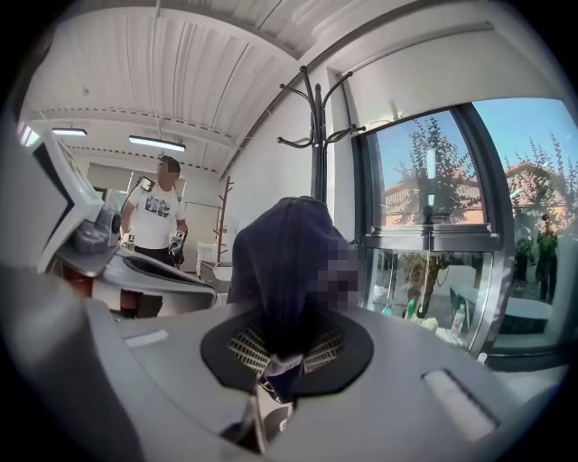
Depth ordering question: the point at [237, 147] in front of the point at [368, 226] relative to the camera? Answer: No
camera to the point at [380, 232] distance pls
Roughly is fine. Write numbers in words. Answer: Sixty-eight centimetres
How far apart are the point at [200, 161] and the point at [180, 141] in real space, point to point? Roughly is fine. Write numbers in words. Answer: Ninety-four centimetres
how far between the point at [368, 226] and the point at [237, 147]
Roughly is fine. Write numbers in words. Answer: Two hundred sixty-five centimetres
Is the point at [336, 190] nearer the camera than the point at [200, 161] is? Answer: Yes
How far apart, point to point, are the point at [186, 133] and the point at [336, 190]? Roughly is fine. Write numbers in words. Answer: Two hundred eighty-nine centimetres
